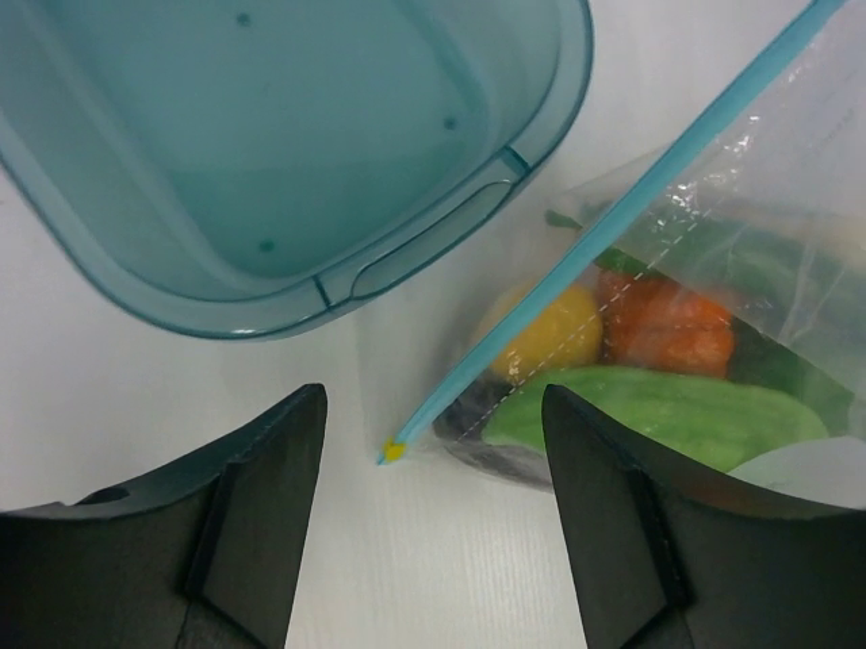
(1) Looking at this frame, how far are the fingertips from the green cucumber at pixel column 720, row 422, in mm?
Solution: 119 mm.
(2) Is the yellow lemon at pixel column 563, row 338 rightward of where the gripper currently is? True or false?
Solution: True.
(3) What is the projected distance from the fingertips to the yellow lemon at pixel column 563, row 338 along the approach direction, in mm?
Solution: 71 mm.
